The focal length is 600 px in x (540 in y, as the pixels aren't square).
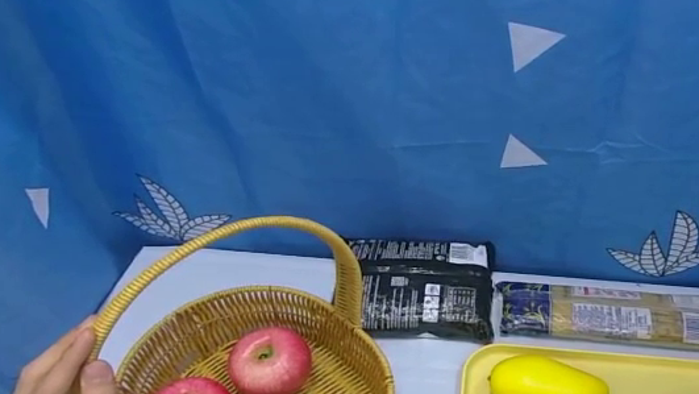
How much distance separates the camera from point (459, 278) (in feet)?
2.319

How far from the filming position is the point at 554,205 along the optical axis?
2.230 feet

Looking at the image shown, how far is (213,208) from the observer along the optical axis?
31.00 inches

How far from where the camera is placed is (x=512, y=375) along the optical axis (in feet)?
1.903

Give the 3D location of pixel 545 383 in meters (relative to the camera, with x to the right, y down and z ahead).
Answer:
(0.193, 0.205, 0.568)

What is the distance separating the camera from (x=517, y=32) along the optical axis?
0.530 m

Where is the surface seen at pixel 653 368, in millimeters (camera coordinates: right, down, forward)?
(309, 194, 570)

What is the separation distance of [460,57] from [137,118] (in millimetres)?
364

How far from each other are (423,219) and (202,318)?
0.934 feet

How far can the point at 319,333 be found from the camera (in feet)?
2.219

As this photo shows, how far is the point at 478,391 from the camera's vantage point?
0.602 m

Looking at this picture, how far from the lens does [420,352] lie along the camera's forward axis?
676mm

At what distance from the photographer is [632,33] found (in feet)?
1.689

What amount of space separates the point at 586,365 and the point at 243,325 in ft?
1.236

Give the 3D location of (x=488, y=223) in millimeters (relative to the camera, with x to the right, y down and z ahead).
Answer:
(176, 37, 750)
